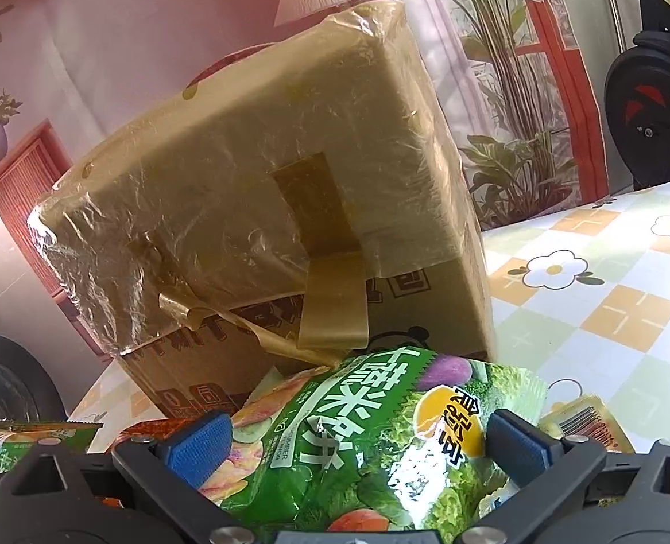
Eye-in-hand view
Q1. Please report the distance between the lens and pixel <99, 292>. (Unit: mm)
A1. approx. 273 mm

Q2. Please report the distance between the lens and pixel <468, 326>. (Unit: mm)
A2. approx. 221 mm

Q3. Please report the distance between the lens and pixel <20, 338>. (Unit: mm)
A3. approx. 1049 mm

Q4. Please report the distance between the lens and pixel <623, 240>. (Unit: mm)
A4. approx. 302 mm

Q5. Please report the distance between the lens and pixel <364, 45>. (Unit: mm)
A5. approx. 159 mm

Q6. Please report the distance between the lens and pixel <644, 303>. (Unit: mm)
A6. approx. 236 mm

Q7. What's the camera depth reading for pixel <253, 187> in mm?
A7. approx. 203 mm

